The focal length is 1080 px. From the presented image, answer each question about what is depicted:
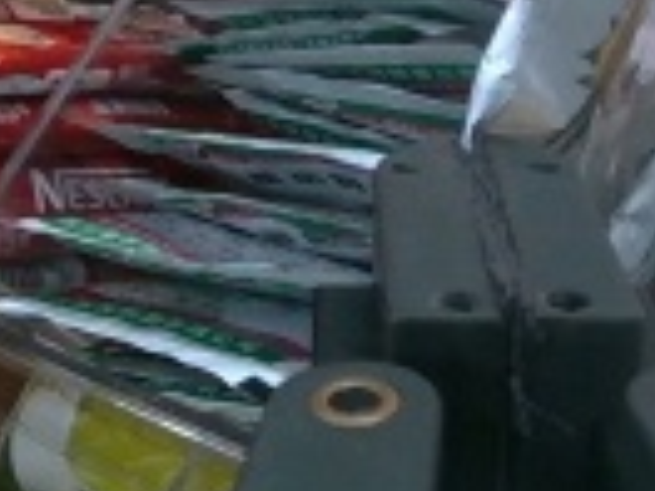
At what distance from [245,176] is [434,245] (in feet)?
0.374

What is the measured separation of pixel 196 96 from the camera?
0.219m

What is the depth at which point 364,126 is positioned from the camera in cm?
20.3

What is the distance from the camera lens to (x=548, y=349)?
0.078 metres

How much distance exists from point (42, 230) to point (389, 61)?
0.230 feet

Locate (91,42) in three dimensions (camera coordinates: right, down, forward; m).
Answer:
(-0.045, -0.039, 0.208)

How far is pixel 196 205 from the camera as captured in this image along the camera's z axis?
19.3 centimetres

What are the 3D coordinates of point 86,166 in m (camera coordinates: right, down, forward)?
(-0.047, -0.016, 0.213)

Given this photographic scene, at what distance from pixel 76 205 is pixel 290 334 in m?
0.058

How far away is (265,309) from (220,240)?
0.016m

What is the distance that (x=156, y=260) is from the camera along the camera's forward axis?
18.5cm

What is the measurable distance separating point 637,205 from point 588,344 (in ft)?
0.264

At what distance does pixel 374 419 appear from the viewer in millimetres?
68

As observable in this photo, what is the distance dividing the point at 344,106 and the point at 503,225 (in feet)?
0.371

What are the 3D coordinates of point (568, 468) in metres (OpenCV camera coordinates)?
(0.018, 0.016, 0.080)

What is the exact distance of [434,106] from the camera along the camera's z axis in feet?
0.640

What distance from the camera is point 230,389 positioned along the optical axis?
0.542ft

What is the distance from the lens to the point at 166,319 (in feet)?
0.603
